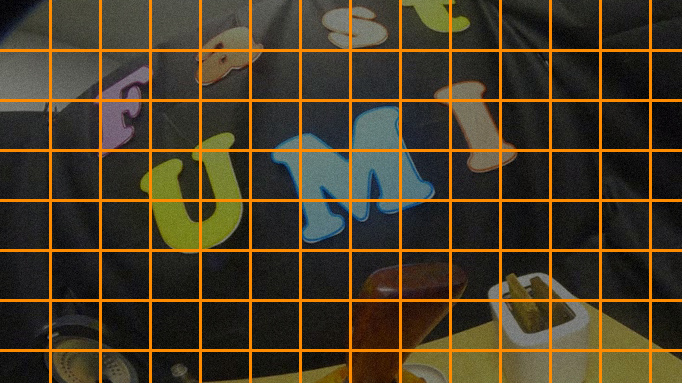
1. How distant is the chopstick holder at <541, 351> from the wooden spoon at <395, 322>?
0.386 m
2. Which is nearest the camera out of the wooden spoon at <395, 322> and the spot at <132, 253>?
the wooden spoon at <395, 322>
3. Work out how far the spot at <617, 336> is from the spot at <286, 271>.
0.810 m
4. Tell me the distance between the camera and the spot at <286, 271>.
0.770 m
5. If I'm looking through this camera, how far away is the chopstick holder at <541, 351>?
0.286 m
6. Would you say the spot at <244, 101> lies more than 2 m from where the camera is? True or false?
false
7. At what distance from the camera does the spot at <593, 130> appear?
0.654 m
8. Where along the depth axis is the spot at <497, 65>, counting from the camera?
0.852 m
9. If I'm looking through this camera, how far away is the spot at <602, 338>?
0.339 m
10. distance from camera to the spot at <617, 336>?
0.316 m
